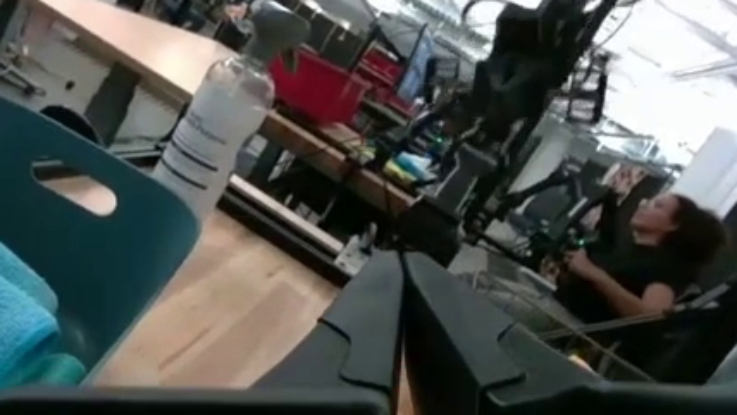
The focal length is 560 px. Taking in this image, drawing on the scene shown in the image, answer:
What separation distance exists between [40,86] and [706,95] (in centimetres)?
527.7

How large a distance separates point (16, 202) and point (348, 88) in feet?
6.046

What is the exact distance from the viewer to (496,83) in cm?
55.1

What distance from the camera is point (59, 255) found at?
389 mm

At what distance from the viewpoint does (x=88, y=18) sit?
155.2 centimetres

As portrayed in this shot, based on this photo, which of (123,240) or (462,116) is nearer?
(123,240)

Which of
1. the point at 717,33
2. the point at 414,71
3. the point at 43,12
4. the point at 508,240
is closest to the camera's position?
the point at 43,12

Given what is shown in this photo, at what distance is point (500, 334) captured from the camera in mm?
72

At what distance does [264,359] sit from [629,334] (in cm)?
47.2

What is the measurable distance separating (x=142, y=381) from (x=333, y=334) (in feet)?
1.186

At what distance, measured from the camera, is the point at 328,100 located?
6.888ft

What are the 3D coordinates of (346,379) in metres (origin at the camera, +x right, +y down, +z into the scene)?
(-0.002, 0.019, 0.061)

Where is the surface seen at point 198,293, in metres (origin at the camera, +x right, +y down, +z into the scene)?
(-0.162, 0.082, 0.532)

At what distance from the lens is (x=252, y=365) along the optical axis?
473mm

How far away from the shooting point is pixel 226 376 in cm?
44.2

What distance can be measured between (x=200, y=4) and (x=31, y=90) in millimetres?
2216

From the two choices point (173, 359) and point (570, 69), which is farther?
point (570, 69)

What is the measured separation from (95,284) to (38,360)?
0.147 m

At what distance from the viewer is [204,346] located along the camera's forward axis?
0.461 meters

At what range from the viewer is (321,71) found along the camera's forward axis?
6.784 feet

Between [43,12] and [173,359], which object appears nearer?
[173,359]

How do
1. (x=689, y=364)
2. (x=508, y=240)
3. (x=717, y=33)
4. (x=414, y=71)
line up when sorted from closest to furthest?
(x=689, y=364), (x=508, y=240), (x=414, y=71), (x=717, y=33)

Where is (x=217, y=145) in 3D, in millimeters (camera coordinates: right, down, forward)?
(-147, -61, 539)
